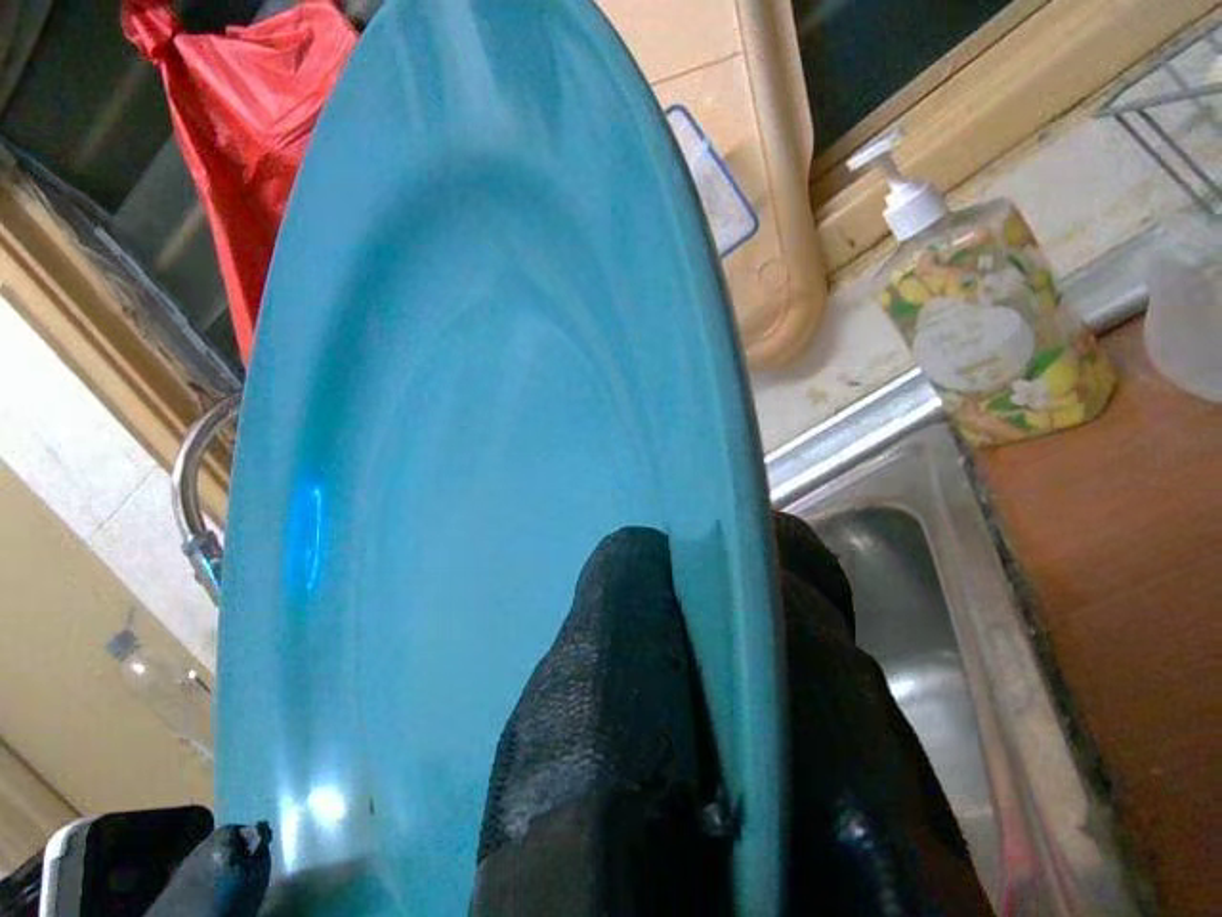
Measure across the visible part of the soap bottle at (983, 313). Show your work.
Actual size ≈ 17.6 cm
Edges: (879, 138), (1052, 430)
Apparent size = √((1052 − 879)² + (430 − 138)²) = 339 px
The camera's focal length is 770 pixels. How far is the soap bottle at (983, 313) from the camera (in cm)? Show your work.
Distance from the camera = focal length × actual size ÷ apparent size = 770 × 17.6 ÷ 339 = 40.0 cm
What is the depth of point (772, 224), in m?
0.512
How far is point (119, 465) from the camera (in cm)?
80.9
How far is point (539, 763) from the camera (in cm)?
6.2
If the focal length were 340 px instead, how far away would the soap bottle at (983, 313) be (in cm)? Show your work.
Distance from the camera = focal length × actual size ÷ apparent size = 340 × 17.6 ÷ 339 = 17.7 cm
